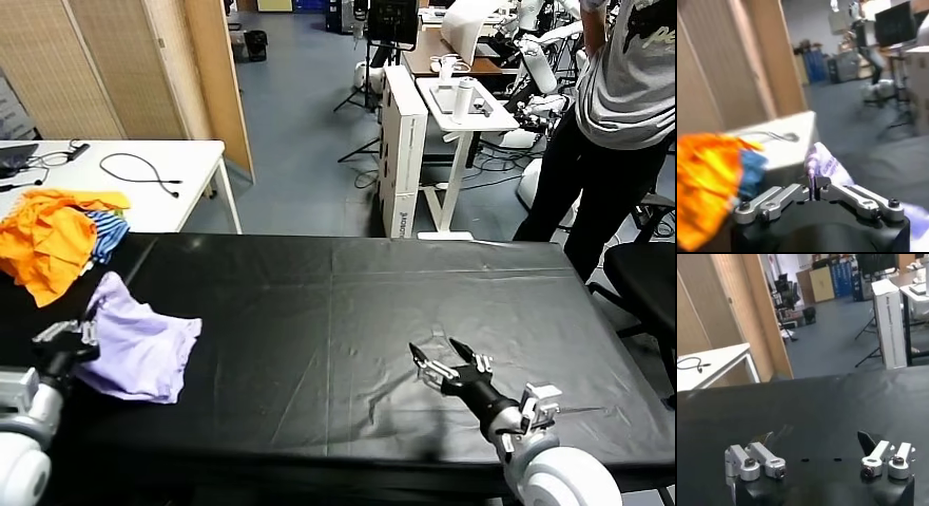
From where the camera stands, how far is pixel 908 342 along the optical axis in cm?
220.2

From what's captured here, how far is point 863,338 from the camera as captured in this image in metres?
3.448

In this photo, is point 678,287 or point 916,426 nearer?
point 916,426

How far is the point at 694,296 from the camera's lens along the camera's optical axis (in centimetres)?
218.6

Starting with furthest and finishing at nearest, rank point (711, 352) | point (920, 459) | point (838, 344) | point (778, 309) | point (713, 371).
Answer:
point (778, 309), point (838, 344), point (711, 352), point (713, 371), point (920, 459)

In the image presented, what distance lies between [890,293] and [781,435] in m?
1.001

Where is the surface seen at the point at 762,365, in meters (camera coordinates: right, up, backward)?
(-0.442, 0.154, -2.506)

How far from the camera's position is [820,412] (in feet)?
1.688

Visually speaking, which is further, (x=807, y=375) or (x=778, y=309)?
(x=778, y=309)

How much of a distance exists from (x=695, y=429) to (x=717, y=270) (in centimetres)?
174.9

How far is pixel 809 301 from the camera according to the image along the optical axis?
7091 millimetres

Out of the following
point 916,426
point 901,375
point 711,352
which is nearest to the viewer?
point 916,426

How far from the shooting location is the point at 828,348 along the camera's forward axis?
3468mm

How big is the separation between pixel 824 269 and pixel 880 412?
7034mm

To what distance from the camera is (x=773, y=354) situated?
8.584ft

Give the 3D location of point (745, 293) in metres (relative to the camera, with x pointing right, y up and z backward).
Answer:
(-0.585, 0.876, -2.298)

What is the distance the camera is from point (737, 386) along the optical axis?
0.788 metres

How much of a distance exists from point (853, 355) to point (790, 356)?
3.592 feet

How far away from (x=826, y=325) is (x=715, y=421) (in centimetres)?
438.8

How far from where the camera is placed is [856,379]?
60.8 centimetres

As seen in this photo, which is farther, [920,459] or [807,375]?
[807,375]

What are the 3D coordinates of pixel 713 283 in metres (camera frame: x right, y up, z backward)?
(-0.786, 0.846, -1.997)

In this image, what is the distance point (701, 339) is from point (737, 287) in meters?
0.700
